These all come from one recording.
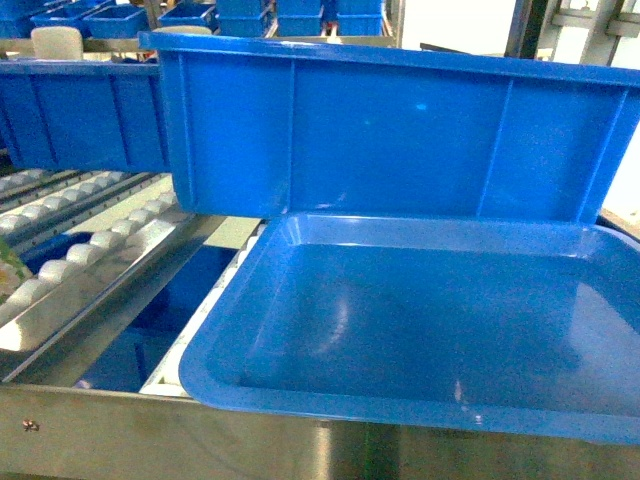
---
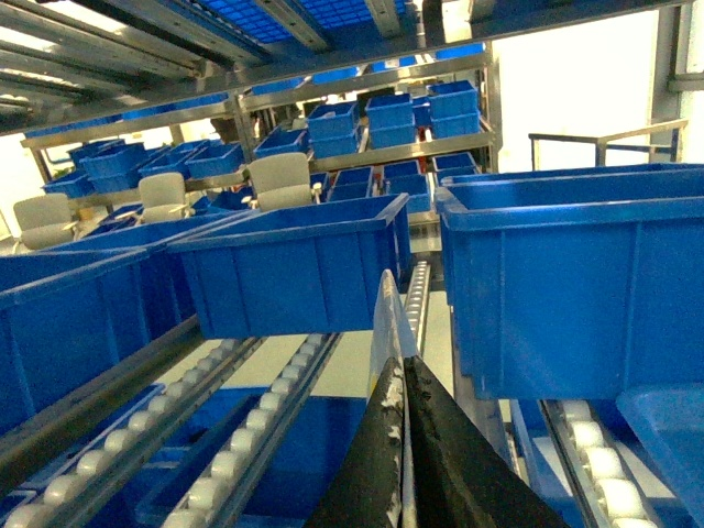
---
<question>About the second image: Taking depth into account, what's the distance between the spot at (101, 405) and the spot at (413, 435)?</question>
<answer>I'd say 24in.</answer>
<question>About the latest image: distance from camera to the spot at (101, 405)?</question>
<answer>It's about 22in away.</answer>
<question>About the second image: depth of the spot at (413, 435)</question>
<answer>About 3in from the camera.</answer>
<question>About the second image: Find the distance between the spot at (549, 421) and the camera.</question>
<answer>Somewhere near 17in.</answer>
